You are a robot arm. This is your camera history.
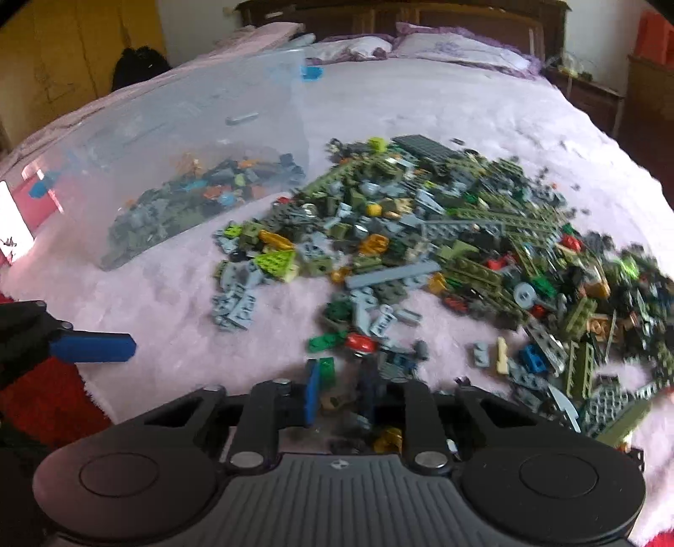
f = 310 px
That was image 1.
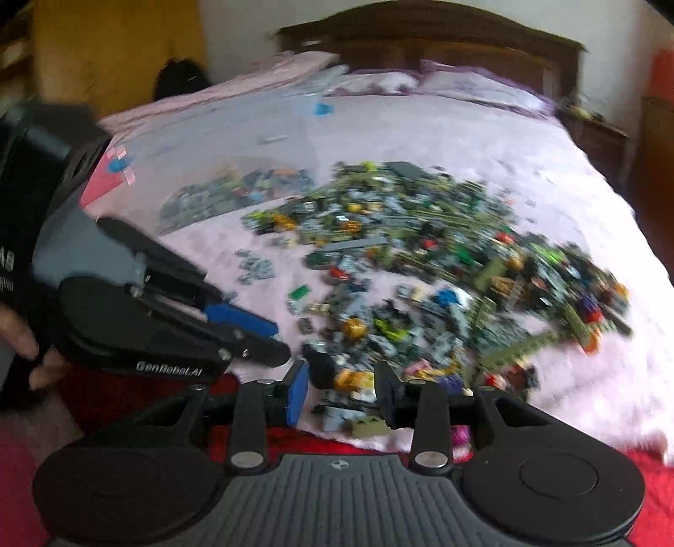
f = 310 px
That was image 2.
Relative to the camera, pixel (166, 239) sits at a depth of 361 millimeters.
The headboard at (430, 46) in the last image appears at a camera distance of 1392 millimeters.
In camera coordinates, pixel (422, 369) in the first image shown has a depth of 160 millimeters.
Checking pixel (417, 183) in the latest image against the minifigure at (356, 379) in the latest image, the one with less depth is the minifigure at (356, 379) in the latest image.
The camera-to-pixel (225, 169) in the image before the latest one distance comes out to 254 millimeters.
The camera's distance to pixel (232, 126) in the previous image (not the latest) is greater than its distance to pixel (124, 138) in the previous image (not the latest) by 49 millimeters.
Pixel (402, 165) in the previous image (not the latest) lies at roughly 288 millimeters from the camera.
